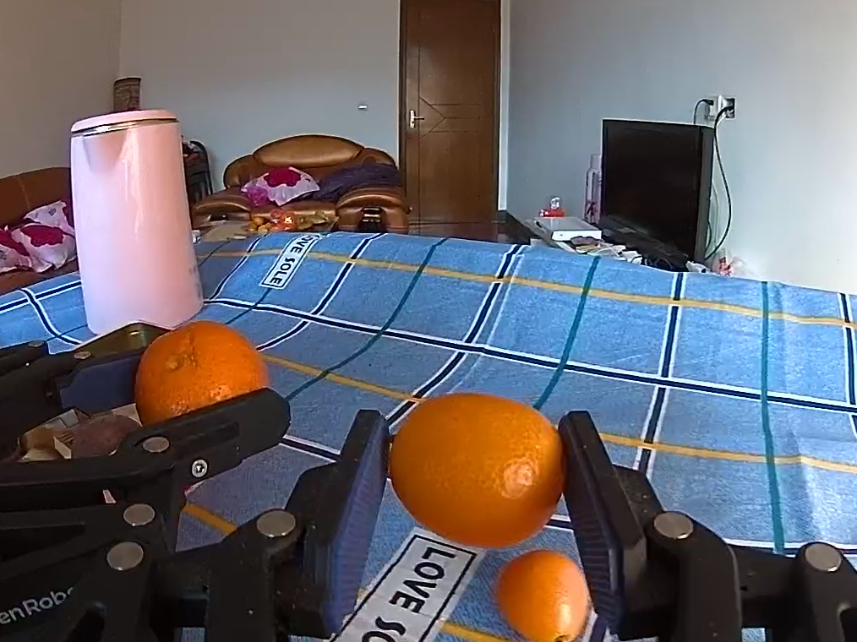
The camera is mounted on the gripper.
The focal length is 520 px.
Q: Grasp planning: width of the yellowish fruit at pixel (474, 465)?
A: About 38 mm across.
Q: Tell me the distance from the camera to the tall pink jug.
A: It's 411 mm away.
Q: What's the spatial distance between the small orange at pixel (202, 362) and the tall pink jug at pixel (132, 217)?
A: I'd say 373 mm.
